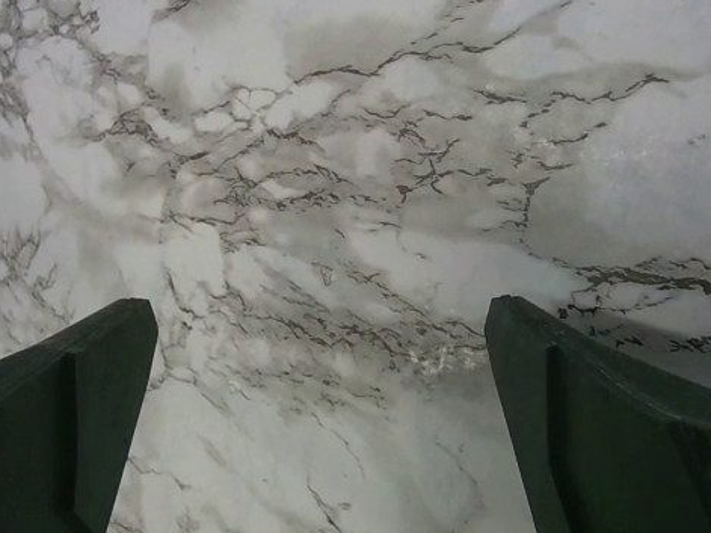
[request] Which one is more distant from the lens: the spot at pixel x=9, y=284 or the spot at pixel x=636, y=126?
[reply] the spot at pixel x=9, y=284
[request] What's the depth to the spot at pixel x=360, y=2?
[reply] approx. 19.6 cm
[request] Measure how far the spot at pixel x=589, y=372 and the spot at pixel x=360, y=2 are from each other.
[reply] approx. 15.1 cm
